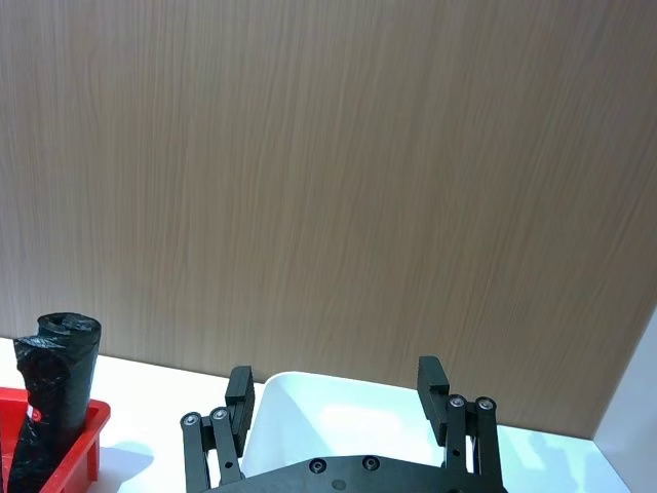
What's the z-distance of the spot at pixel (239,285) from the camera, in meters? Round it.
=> Approximately 0.49 m
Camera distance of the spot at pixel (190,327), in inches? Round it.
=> Approximately 20 in
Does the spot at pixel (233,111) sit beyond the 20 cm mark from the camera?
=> Yes
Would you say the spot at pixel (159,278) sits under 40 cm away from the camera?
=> No
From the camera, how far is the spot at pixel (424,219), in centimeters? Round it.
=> Approximately 45 cm
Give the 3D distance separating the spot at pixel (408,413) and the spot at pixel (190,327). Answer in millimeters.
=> Approximately 292 mm
